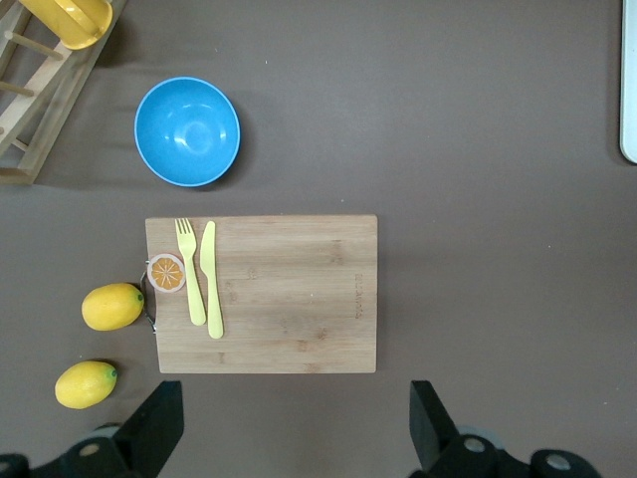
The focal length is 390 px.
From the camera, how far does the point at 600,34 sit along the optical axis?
506 millimetres

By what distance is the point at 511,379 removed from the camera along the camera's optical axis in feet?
1.92

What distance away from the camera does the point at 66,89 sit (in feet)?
1.69

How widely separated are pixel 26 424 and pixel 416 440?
73.2 cm

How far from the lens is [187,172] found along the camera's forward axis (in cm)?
52.3

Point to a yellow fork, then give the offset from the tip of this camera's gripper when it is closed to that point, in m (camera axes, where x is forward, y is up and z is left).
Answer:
(190, 270), offset (0.387, 0.024, 0.177)

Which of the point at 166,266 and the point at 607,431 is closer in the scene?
the point at 166,266

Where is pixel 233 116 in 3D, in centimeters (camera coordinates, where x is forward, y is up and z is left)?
(49.0, 16.2, 11.2)

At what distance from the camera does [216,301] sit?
0.56 metres

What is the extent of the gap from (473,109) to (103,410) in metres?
0.72

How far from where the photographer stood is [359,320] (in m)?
0.56

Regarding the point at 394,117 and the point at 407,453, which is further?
the point at 407,453

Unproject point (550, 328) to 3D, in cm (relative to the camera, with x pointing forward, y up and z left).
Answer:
(57.2, -12.7, -34.3)

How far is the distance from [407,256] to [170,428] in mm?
460

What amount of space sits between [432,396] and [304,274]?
42.7cm

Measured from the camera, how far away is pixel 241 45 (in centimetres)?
51.8

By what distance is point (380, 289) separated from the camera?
568 mm
